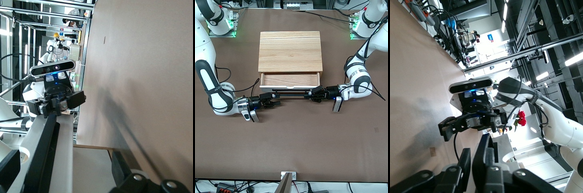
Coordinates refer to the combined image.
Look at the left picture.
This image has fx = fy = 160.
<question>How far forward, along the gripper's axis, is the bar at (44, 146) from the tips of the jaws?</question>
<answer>4.0 cm</answer>
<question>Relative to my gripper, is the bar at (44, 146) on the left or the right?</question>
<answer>left</answer>
